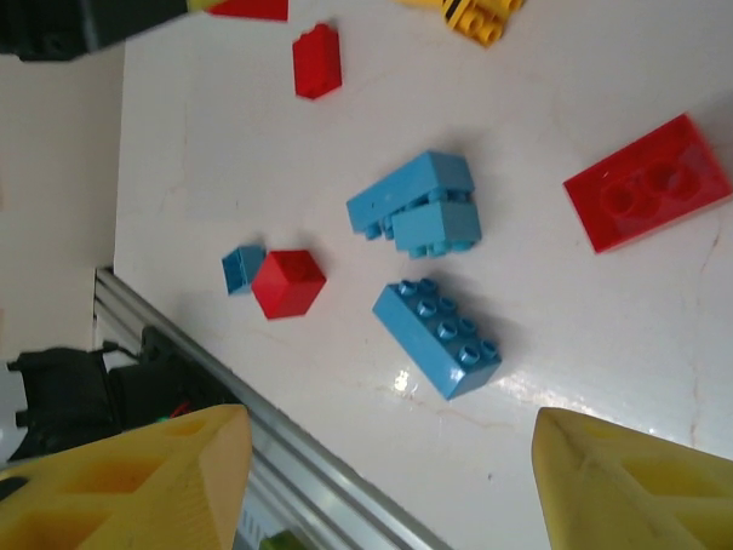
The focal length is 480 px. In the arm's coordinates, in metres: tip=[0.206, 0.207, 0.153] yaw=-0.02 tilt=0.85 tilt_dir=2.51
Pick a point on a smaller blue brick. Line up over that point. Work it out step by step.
Smaller blue brick: pixel (244, 262)
Spot straight below the gripper: (624, 336)
Gap right in the image ≈ -0.268 m
Gap up in the image ≈ 0.025 m
Image right, in the arm's axes = (cos(yaw), sin(yaw)) = (cos(-0.02), sin(-0.02)) = (1.000, -0.020)
Image up, in the arm's axes = (-sin(yaw), cos(yaw)) = (0.020, 1.000)
Move = gap right × image right + gap up × image up = -0.268 × (1.000, -0.020) + 0.025 × (0.020, 1.000) = (-0.268, 0.030) m
Goal = tip + move = (0.206, 0.207) + (-0.268, 0.030) = (-0.062, 0.237) m
Length of the move = √((-0.268)² + 0.030²) = 0.270 m
Lined up to begin with (within 0.02 m)? 0.270 ≥ 0.02, so no
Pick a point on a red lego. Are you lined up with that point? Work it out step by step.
Red lego: pixel (663, 177)
Spot straight below the gripper: (624, 336)
Gap right in the image ≈ 0.018 m
Gap up in the image ≈ 0.061 m
Image right, in the arm's axes = (cos(yaw), sin(yaw)) = (cos(-0.02), sin(-0.02)) = (1.000, -0.020)
Image up, in the arm's axes = (-sin(yaw), cos(yaw)) = (0.020, 1.000)
Move = gap right × image right + gap up × image up = 0.018 × (1.000, -0.020) + 0.061 × (0.020, 1.000) = (0.019, 0.061) m
Goal = tip + move = (0.206, 0.207) + (0.019, 0.061) = (0.225, 0.268) m
Length of the move = √(0.019² + 0.061²) = 0.064 m
Lined up (within 0.02 m)? 0.064 ≥ 0.02, so no
